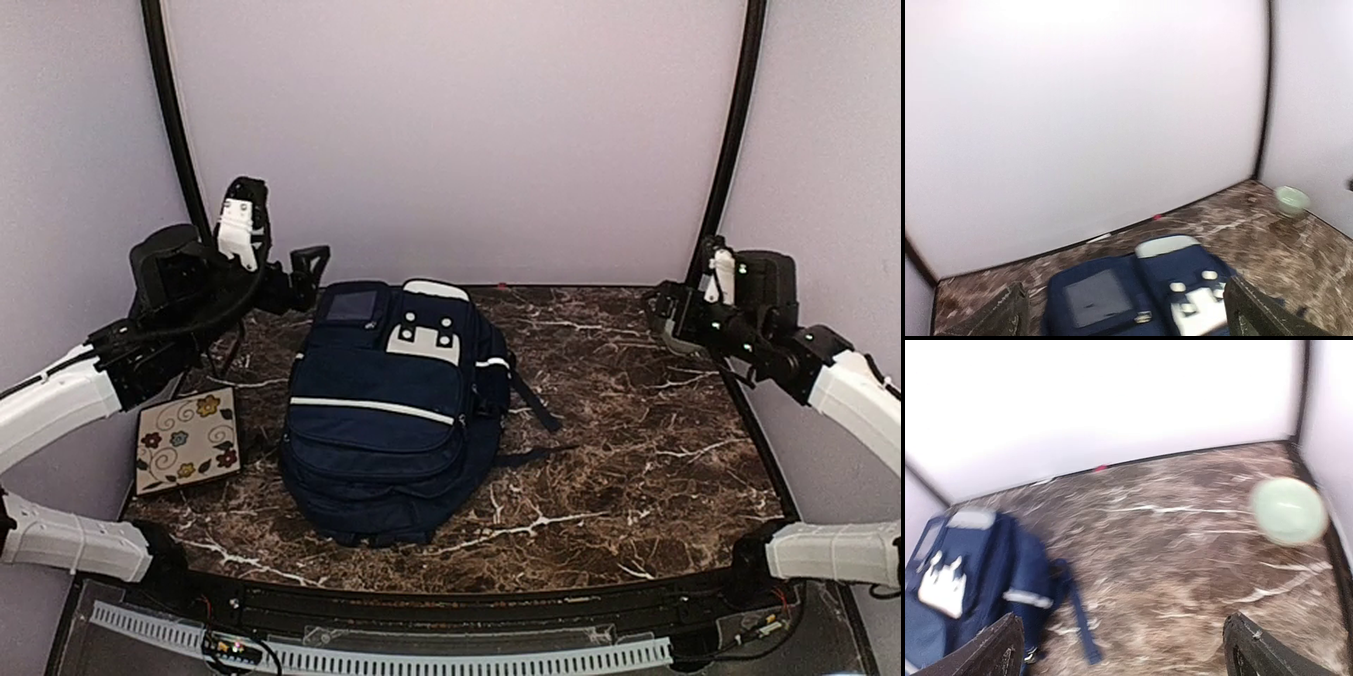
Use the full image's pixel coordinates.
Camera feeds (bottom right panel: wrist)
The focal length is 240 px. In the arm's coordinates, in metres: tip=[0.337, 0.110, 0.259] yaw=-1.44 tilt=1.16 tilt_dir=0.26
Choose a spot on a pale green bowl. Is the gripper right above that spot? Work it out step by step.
Pale green bowl: at (1288, 510)
Going straight down, the gripper lands at: (1180, 658)
Gap right in the picture ~ 0.206 m
Gap up in the picture ~ 0.182 m
Picture right, in the arm's axes = (cos(yaw), sin(yaw)) = (cos(-1.44), sin(-1.44)) = (0.130, -0.991)
Picture up, in the arm's axes = (-sin(yaw), cos(yaw)) = (0.991, 0.130)
Move = gap right * picture right + gap up * picture up = 0.206 * (0.130, -0.991) + 0.182 * (0.991, 0.130) = (0.207, -0.180) m
Goal = tip + move = (0.337, 0.110) + (0.207, -0.180) = (0.544, -0.070) m
Length of the move = sqrt(0.207**2 + (-0.180)**2) = 0.274 m
Lined up (within 0.02 m)? 0.274 >= 0.02, so no
